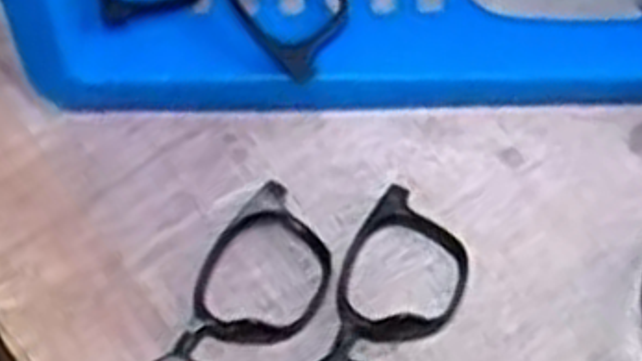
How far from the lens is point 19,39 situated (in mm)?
568

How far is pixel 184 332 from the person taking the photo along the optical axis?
0.517m

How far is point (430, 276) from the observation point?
0.533 meters

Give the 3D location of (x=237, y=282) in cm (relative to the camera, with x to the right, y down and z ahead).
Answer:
(-3.2, 3.9, 53.3)

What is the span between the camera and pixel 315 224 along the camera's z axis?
0.552 m

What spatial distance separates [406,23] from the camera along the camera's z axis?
1.928 ft

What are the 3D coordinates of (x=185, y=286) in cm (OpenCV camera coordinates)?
(-5.1, 4.0, 53.3)

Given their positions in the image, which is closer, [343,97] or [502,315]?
[502,315]

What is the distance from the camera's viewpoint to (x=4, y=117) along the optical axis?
1.901 feet

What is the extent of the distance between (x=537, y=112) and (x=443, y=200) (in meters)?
0.062

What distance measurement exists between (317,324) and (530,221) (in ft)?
0.317

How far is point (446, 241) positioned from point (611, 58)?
0.114 m

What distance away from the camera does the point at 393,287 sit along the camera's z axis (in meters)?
0.530

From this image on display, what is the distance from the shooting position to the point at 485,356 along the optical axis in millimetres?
515

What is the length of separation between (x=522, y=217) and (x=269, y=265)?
0.337 feet

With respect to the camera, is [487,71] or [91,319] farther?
[487,71]

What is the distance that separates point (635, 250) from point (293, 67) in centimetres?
15.5

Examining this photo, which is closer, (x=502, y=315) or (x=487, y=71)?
(x=502, y=315)

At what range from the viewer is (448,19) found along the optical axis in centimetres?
59.2

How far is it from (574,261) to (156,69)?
0.188m

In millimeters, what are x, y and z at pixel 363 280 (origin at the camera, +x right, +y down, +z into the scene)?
(16, 38, 533)
